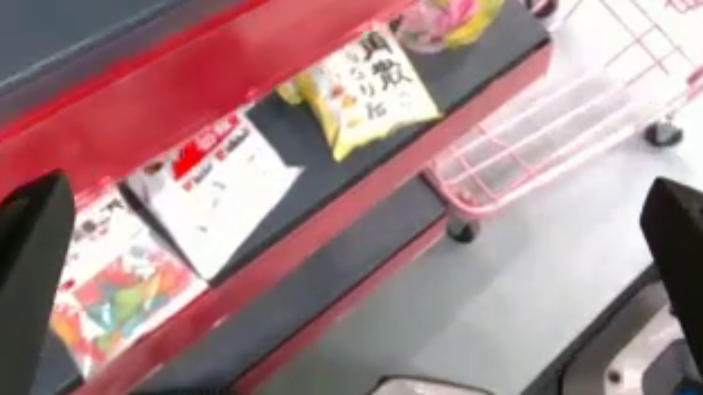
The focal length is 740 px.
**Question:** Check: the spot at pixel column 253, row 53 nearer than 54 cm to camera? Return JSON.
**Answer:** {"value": true}

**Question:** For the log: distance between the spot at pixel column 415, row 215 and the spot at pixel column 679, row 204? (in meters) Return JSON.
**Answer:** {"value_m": 1.063}

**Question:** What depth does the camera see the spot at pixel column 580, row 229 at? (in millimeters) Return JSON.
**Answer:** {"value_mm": 1471}

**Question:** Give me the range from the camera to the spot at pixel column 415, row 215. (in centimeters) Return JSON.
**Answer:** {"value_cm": 118.0}

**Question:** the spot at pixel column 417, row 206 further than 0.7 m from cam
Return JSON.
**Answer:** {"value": true}

